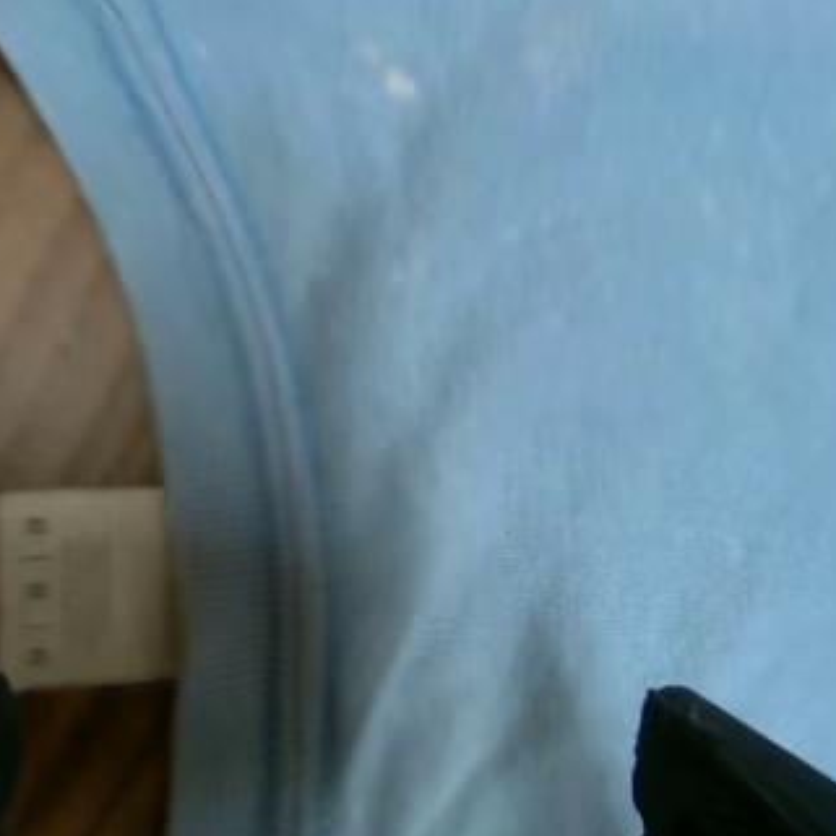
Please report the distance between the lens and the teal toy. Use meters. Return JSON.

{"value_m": null}

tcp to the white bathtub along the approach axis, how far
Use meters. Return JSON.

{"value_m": null}

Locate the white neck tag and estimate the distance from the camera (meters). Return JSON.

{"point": [84, 587], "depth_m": 0.121}

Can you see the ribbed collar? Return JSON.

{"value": true}

